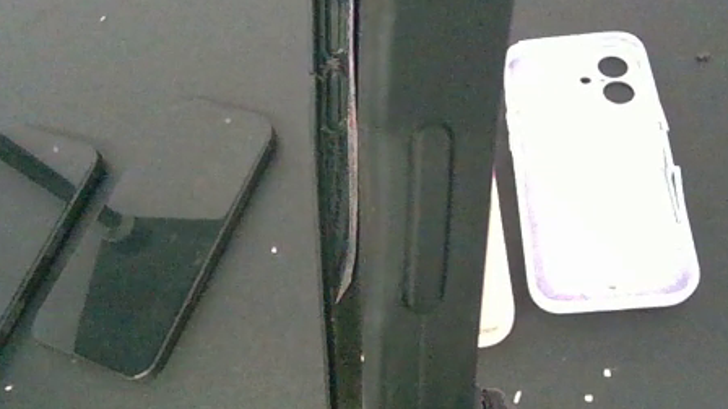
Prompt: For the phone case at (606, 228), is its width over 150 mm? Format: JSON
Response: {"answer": false}

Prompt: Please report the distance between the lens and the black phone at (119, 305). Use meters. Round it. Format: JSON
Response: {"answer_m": 0.31}

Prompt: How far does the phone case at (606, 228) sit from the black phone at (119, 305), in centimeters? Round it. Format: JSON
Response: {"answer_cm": 24}

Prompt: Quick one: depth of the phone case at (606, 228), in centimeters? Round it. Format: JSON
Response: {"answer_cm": 30}

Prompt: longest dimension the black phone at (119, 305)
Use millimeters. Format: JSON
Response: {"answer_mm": 147}

